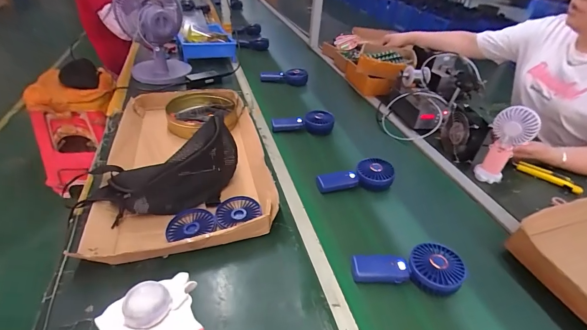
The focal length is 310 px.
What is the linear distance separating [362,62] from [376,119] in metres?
0.239

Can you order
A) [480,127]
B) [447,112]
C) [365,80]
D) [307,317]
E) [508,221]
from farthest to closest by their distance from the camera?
[365,80] > [447,112] > [480,127] > [508,221] > [307,317]

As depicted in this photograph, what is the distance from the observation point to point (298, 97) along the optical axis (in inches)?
45.40

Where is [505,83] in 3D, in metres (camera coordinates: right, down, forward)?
(0.775, -0.296, 1.122)

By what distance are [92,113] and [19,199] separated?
1.948 feet

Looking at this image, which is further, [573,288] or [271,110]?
[271,110]

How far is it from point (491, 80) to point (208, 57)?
106.7 cm

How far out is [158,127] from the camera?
2.645 ft

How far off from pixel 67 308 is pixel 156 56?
2.738ft

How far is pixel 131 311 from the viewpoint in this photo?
0.302 metres

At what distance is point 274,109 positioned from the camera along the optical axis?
118.9 cm

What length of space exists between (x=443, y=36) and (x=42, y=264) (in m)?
1.968

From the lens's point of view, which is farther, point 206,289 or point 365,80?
point 365,80

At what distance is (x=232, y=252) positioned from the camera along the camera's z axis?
543mm

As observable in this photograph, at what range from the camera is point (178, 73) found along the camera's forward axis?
41.23 inches

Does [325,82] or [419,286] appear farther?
[325,82]

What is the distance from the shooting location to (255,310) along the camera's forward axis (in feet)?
1.503

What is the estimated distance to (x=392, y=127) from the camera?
924 mm

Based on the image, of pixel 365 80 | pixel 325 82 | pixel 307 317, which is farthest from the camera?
pixel 325 82

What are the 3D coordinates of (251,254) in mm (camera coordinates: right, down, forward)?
(-73, 157, 540)

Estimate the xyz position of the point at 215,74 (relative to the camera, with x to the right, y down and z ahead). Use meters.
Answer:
(-0.271, -0.316, 1.071)

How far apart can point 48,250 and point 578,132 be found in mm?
2111

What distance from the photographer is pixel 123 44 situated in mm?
1400
